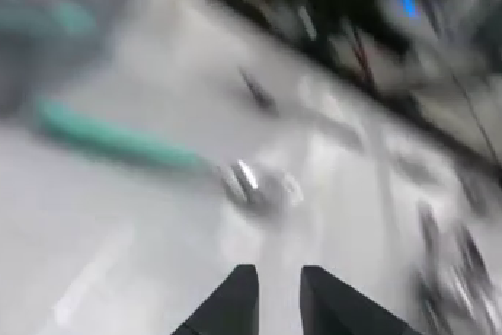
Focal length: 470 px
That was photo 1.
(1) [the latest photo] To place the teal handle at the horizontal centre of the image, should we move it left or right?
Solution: right
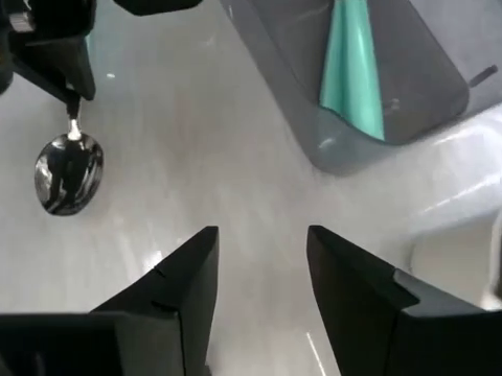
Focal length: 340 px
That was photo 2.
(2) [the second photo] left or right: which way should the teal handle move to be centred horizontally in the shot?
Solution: left
